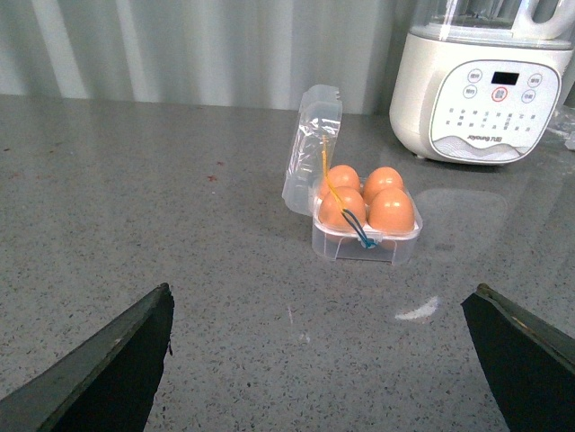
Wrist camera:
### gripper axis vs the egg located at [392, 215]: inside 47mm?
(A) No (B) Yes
A

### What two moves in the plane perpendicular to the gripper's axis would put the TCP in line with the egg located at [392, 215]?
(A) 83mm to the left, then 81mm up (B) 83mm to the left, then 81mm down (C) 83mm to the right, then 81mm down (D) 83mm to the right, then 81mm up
C

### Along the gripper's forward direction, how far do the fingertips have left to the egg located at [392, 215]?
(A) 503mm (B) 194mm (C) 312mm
B

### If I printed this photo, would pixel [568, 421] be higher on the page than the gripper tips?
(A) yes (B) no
B

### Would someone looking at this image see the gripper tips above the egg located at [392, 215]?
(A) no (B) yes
A

